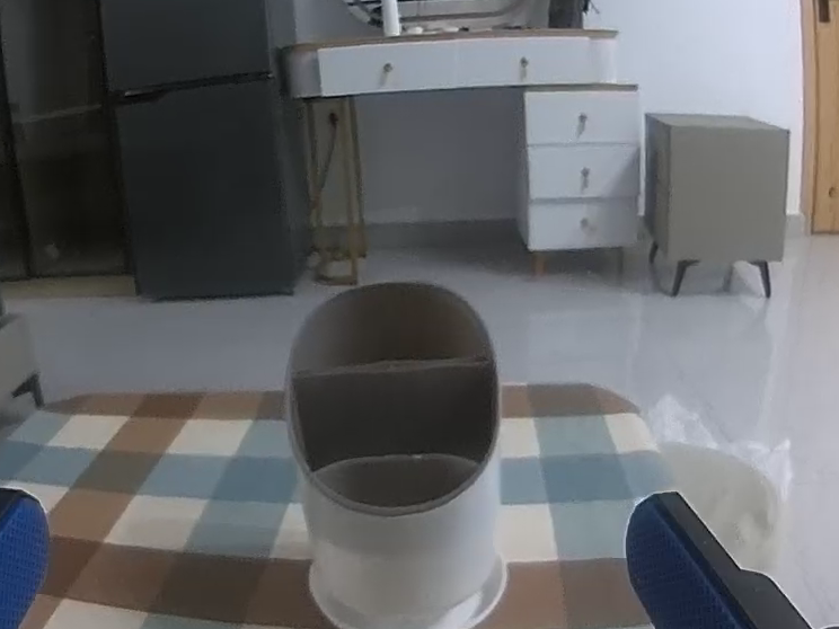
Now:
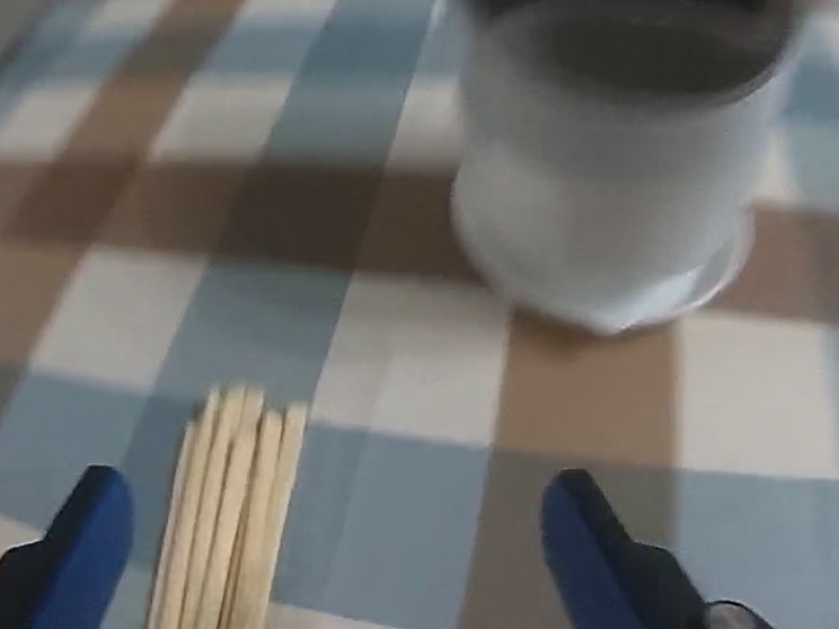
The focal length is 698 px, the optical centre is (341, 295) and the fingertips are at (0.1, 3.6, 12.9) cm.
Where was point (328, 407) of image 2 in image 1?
out of view
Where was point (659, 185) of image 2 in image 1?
[417, 557]
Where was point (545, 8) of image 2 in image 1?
[345, 465]
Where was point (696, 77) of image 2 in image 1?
[431, 494]
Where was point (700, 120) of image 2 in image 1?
[431, 514]
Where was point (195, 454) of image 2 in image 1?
out of view
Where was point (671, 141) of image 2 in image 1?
[419, 529]
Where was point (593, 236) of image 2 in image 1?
[384, 591]
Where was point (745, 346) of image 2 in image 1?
out of view
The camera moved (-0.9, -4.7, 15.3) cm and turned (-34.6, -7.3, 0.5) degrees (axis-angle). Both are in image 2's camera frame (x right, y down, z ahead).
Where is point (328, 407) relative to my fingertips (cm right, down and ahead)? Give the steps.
Same point in image 1: out of view, so can't triangulate
Depth by eye ≈ 23.6 cm
Right of the camera = (x - centre x) * depth / focal length = (328 - 341) * 23.6 / 698 = -0.4 cm
Down from the camera = (y - centre y) * depth / focal length = (407 - 295) * 23.6 / 698 = 3.8 cm
Offset = (right, down, depth) - fingertips = (-0.4, 3.8, 23.6) - (0.1, 3.6, 12.9) = (-0.5, 0.2, 10.7) cm
Between the fingers? no
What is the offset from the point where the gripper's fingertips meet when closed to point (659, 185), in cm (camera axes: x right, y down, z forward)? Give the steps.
Same point in image 1: (417, 557)
Lens distortion: too large to triangulate
Depth by eye ≈ 17.4 cm
Right of the camera ≈ 8.6 cm
Down from the camera ≈ -3.0 cm
Offset = (right, down, depth) - fingertips = (8.6, -3.0, 17.4) - (0.1, 3.6, 12.9) = (8.5, -6.6, 4.5) cm
Between the fingers? no
